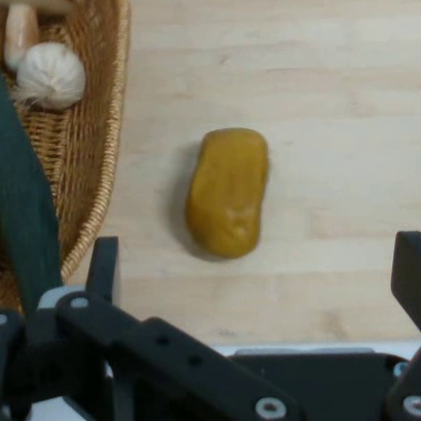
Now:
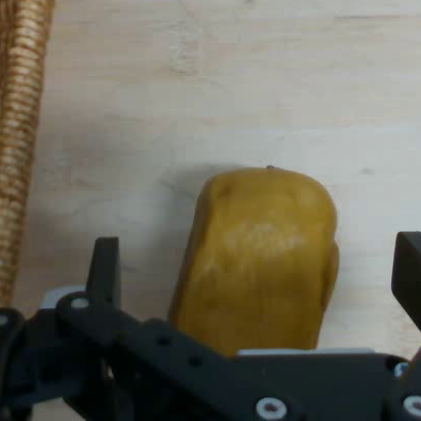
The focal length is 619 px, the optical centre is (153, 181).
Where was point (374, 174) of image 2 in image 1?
[291, 143]
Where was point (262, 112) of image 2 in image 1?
[230, 115]
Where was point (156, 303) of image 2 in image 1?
[178, 208]
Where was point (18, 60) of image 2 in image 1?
[118, 65]
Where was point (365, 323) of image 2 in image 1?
[290, 216]
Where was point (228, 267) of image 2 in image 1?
[215, 166]
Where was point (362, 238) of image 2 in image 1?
[287, 174]
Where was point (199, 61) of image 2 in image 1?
[195, 91]
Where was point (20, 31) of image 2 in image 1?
[118, 54]
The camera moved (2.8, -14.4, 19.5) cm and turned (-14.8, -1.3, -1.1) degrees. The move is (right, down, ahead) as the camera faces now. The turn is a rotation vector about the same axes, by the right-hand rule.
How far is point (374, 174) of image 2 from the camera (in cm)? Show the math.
Same point in image 1: (291, 143)
Lens distortion: small
Without the rotation = (291, 143) rotated by (14.8, 1.3, 1.1) degrees = (316, -22)
Parallax in y = -22 - 174 = -196 px
Pixels from centre = -22 - 181 = -203 px
Depth = (focal length * move down - pixels from centre * move ahead) / parallax = (619 * (-14.4) - (-203) * 19.5) / (-196) = (-8913.6 - (-3958.5)) / (-196) = -4955.1 / (-196) = 25.3 cm
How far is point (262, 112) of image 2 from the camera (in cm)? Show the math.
Same point in image 1: (230, 115)
Lens distortion: small
Without the rotation = (230, 115) rotated by (14.8, 1.3, 1.1) degrees = (253, -54)
Parallax in y = -54 - 112 = -166 px
Pixels from centre = -54 - 181 = -235 px
Depth = (focal length * move down - pixels from centre * move ahead) / parallax = (619 * (-14.4) - (-235) * 19.5) / (-166) = (-8913.6 - (-4582.5)) / (-166) = -4331.1 / (-166) = 26.1 cm
